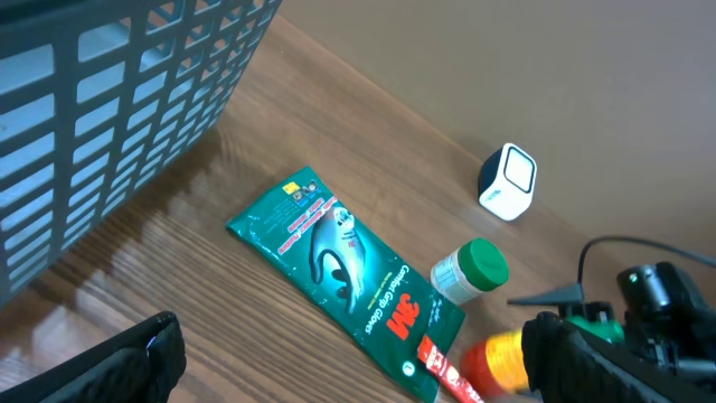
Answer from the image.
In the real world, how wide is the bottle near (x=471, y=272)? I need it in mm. 61
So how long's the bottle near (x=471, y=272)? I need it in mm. 93
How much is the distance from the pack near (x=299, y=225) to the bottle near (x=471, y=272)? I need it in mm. 216
